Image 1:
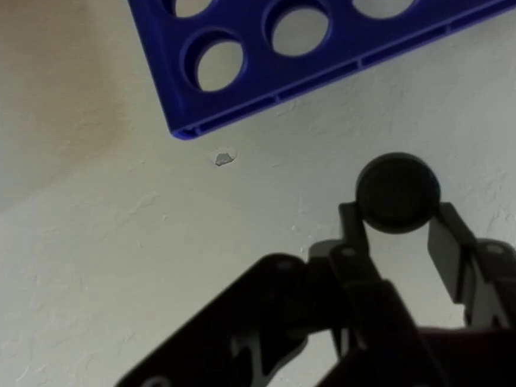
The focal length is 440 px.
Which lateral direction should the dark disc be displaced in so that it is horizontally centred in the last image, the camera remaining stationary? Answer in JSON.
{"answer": "left"}
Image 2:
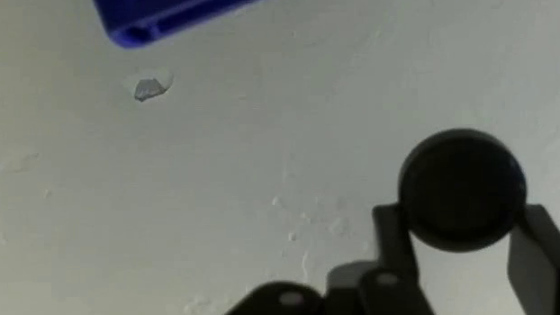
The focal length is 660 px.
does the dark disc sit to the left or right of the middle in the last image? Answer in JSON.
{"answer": "right"}
